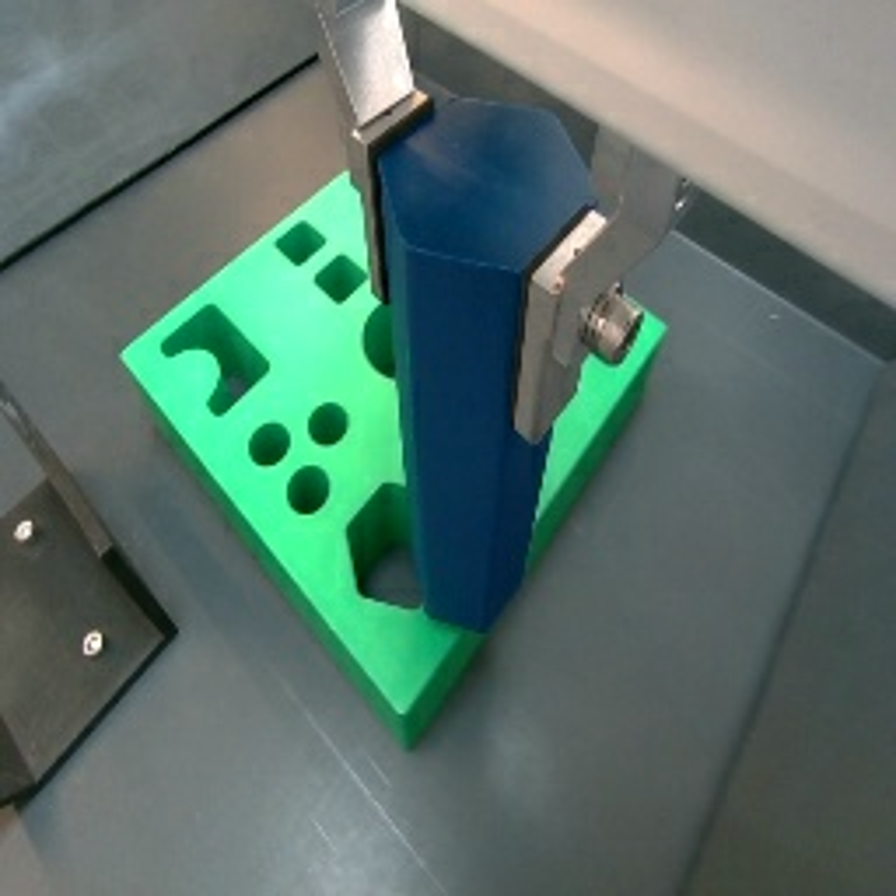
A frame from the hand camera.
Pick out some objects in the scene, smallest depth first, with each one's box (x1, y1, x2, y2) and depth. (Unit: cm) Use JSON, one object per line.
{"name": "black metal plate", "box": [0, 483, 175, 805], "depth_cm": 28.9}
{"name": "green block with holes", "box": [122, 175, 665, 746], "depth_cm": 31.0}
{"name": "black metal plate", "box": [0, 0, 315, 266], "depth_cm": 45.2}

